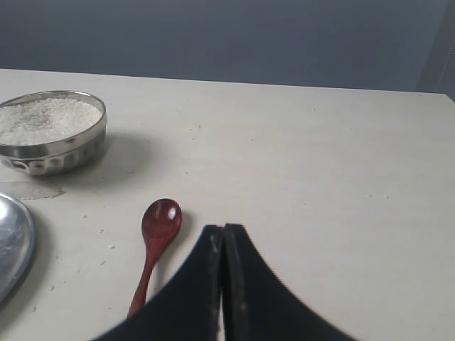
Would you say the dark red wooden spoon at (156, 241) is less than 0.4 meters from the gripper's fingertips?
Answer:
yes
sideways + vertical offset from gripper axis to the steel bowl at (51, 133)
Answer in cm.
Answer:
19.8 centimeters to the left, then 4.7 centimeters down
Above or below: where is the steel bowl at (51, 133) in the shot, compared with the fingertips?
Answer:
above
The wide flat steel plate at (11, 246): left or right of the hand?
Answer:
left
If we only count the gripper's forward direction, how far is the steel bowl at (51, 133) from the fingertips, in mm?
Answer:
291 millimeters
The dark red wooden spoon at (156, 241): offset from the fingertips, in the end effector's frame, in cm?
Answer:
6.3 centimeters to the left, then 11.9 centimeters down, then 18.0 centimeters forward
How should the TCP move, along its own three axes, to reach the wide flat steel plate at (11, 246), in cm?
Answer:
19.6 centimeters to the left, then 12.0 centimeters down, then 17.7 centimeters forward
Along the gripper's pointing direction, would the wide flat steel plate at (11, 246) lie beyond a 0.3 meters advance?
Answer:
no
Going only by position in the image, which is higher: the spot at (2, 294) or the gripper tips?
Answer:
the gripper tips
